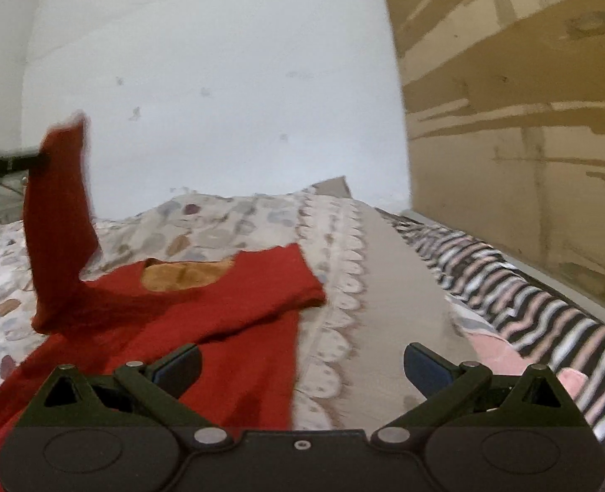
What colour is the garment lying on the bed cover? Red
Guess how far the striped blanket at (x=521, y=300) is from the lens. 34.6cm
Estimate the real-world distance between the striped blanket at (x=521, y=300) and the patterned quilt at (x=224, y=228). 57.0cm
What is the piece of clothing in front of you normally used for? It is worn on the upper body for cover and warmth.
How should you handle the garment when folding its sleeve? Grip the sleeve gently near its end and lay it across slowly so the fabric doesn't bunch or stretch.
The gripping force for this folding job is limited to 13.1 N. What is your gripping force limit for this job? 13.1 N
